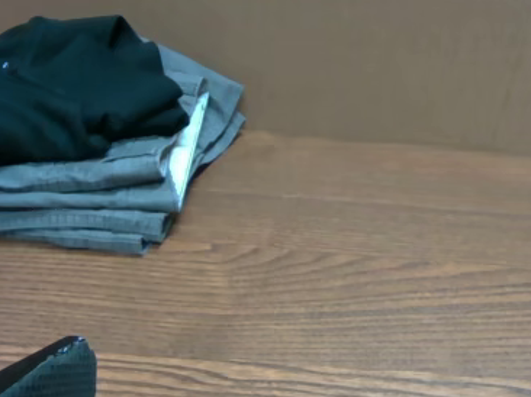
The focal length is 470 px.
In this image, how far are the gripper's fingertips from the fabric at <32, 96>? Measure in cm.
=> 39.7
